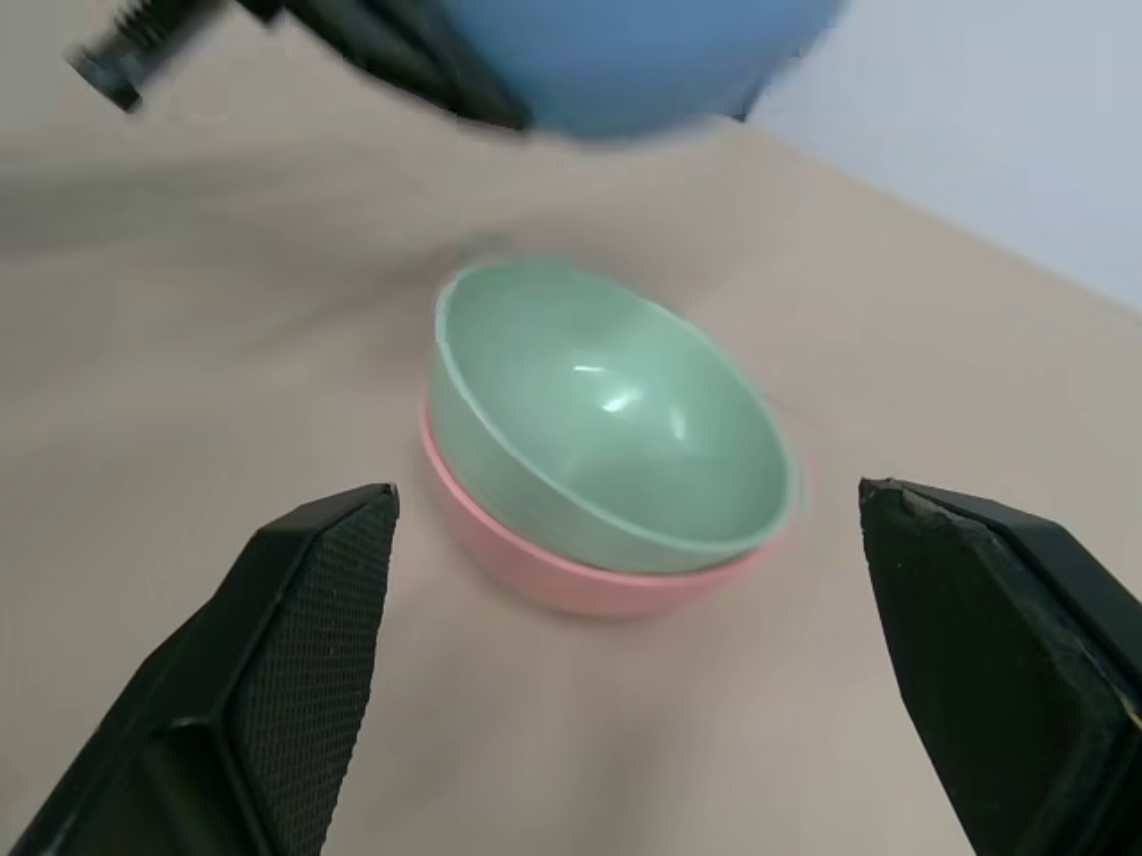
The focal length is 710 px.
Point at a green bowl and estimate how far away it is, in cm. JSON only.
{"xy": [596, 423], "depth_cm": 29.2}
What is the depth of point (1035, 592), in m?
0.066
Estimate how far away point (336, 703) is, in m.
0.076
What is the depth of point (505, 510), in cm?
20.2
